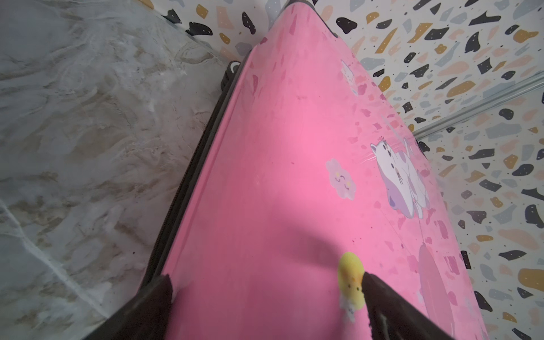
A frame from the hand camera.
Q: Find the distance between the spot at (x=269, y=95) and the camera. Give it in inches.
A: 4.9 in
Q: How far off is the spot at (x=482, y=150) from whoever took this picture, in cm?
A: 62.5 cm
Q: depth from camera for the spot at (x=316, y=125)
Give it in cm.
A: 14.9 cm
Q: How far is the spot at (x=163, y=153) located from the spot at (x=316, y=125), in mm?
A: 237 mm
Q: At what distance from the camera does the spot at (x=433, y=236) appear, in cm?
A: 23.5 cm
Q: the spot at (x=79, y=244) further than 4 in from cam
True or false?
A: true
